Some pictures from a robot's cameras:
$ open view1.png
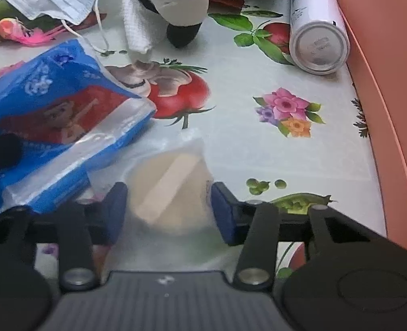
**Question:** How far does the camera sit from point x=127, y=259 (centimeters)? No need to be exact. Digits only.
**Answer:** 15

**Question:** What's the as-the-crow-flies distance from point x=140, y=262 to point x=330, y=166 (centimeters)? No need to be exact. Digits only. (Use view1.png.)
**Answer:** 14

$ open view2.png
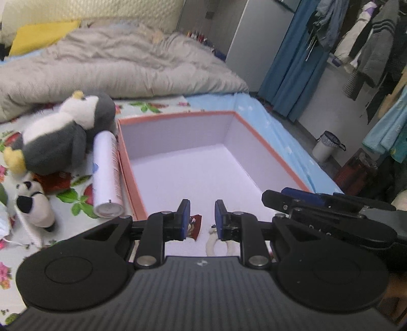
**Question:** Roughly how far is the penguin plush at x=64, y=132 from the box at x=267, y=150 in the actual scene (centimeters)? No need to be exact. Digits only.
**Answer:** 45

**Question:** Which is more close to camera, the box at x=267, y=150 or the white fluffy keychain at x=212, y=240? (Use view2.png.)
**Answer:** white fluffy keychain

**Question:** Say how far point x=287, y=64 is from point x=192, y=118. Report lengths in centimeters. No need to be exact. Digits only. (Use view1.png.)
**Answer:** 13

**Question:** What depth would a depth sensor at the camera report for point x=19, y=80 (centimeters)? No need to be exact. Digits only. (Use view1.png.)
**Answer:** 13

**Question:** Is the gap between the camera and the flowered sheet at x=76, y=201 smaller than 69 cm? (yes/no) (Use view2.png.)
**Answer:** Yes

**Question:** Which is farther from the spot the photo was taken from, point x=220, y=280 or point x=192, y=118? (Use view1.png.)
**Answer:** point x=192, y=118

